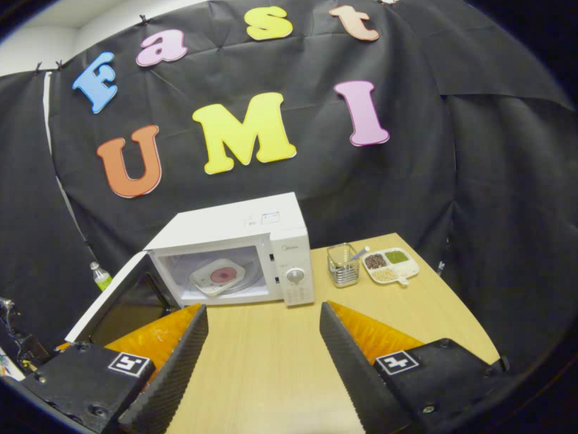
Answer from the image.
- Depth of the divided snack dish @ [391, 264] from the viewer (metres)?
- That's 0.65 metres.
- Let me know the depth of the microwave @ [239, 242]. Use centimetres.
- The depth is 49 centimetres.
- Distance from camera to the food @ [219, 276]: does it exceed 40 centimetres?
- yes
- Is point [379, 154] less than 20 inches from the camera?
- no
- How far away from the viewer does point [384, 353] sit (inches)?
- Close to 3 inches.
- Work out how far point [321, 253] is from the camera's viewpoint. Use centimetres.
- It's roughly 80 centimetres from the lens.
